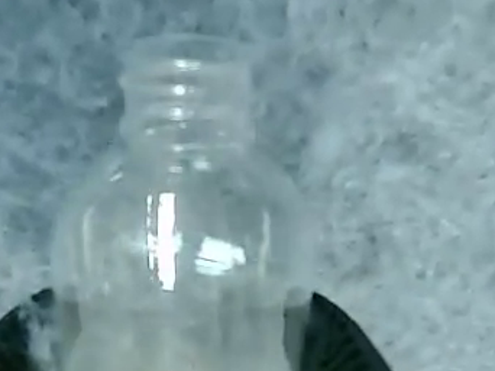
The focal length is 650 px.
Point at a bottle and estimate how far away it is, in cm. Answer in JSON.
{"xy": [178, 248], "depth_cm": 11.7}
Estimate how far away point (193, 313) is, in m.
0.121
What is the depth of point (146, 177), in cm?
11.2
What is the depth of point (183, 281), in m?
0.119
